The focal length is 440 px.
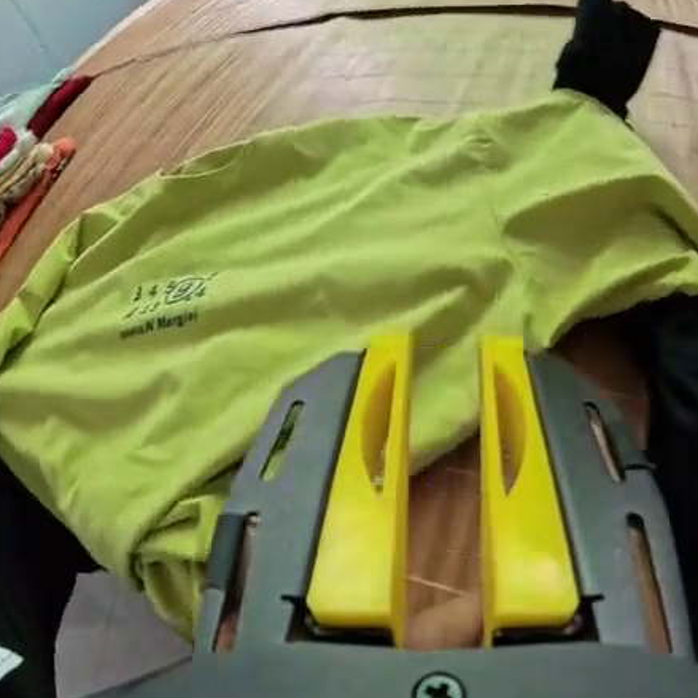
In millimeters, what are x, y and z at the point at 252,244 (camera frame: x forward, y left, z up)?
(395, 89, 93)

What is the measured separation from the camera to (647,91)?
35.5cm

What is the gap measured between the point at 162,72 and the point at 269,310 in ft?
2.367

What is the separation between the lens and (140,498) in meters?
0.299

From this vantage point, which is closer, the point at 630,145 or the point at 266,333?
the point at 630,145

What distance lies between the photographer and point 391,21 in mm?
572

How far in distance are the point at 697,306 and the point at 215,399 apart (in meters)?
0.325

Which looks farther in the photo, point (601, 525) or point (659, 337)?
point (659, 337)

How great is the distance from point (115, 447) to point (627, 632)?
1.214 feet

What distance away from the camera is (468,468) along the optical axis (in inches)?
9.71

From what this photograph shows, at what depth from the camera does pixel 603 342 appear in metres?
0.254

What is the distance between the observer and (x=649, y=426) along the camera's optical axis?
215 mm

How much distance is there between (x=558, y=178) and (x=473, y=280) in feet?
0.317

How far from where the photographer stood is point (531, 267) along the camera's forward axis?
0.869 ft

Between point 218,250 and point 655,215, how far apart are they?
35.8cm

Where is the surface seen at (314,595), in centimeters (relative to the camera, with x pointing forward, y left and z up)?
(6.3, 0.7, -3.7)

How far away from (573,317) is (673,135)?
268 mm

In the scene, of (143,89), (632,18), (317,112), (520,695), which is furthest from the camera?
(143,89)

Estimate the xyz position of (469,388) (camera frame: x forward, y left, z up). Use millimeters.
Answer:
(262, -73, -24)

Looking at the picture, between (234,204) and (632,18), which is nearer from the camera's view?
(632,18)

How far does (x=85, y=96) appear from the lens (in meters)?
0.890

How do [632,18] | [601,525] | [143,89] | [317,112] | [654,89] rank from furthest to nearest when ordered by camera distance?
[143,89]
[317,112]
[654,89]
[632,18]
[601,525]

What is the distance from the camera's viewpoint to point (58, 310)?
452 mm
